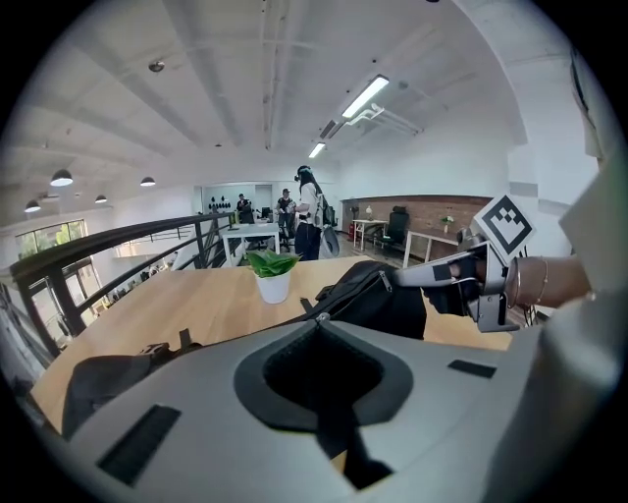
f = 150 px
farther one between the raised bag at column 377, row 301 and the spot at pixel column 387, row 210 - The spot at pixel column 387, row 210
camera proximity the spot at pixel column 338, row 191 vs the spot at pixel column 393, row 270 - The spot at pixel column 393, row 270
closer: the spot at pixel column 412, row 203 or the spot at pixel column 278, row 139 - The spot at pixel column 412, row 203
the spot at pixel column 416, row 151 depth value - 2.36 metres
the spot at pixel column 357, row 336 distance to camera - 0.08 metres
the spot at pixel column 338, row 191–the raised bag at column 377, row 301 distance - 6.04 metres
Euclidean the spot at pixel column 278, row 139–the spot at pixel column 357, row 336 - 5.64 metres
